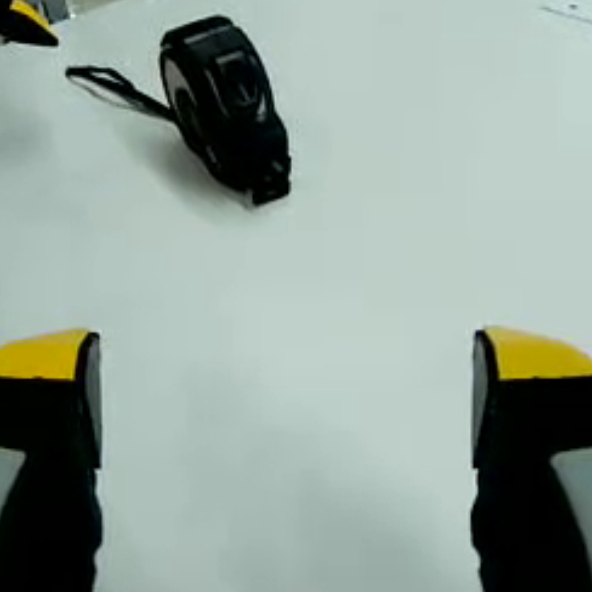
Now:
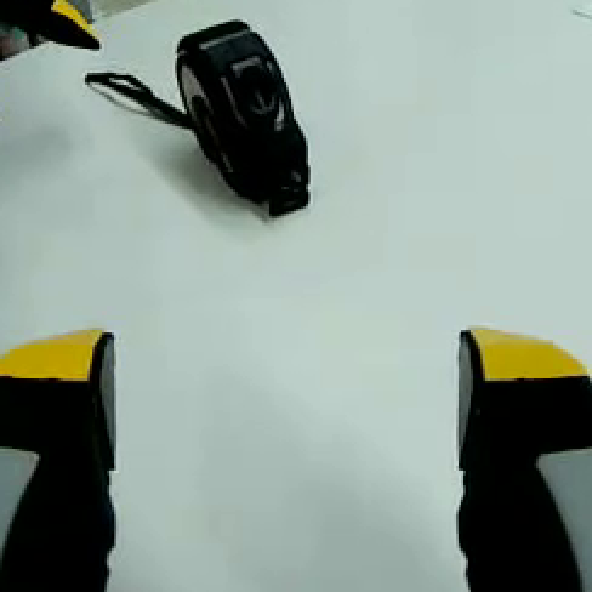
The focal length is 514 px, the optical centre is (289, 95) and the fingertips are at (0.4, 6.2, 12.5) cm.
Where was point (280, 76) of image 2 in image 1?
[262, 69]
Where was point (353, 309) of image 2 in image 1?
[336, 298]
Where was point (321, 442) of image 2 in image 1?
[308, 438]
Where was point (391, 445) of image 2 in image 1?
[381, 442]
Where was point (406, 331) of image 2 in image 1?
[389, 320]
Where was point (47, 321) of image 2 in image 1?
[30, 319]
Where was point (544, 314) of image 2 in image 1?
[527, 305]
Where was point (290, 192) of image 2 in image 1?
[272, 182]
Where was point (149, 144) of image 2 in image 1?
[131, 136]
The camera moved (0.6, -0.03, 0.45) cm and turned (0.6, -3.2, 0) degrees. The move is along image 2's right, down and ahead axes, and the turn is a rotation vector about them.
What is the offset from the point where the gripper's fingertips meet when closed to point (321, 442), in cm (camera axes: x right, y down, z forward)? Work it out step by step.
In image 1: (308, 438)
Lens distortion: too large to triangulate
Estimated depth ≈ 15.5 cm
Right of the camera ≈ 1.2 cm
Down from the camera ≈ 12.5 cm
Offset = (right, down, depth) - fingertips = (1.2, 12.5, 15.5) - (0.4, 6.2, 12.5) = (0.8, 6.3, 3.0) cm
Would the fingertips close on that exact spot? no
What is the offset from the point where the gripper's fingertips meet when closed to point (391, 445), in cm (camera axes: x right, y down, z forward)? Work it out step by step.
In image 1: (381, 442)
Lens distortion: too large to triangulate
Estimated depth ≈ 15.0 cm
Right of the camera ≈ 3.6 cm
Down from the camera ≈ 12.5 cm
Offset = (right, down, depth) - fingertips = (3.6, 12.5, 15.0) - (0.4, 6.2, 12.5) = (3.2, 6.3, 2.5) cm
Would the fingertips close on that exact spot? no
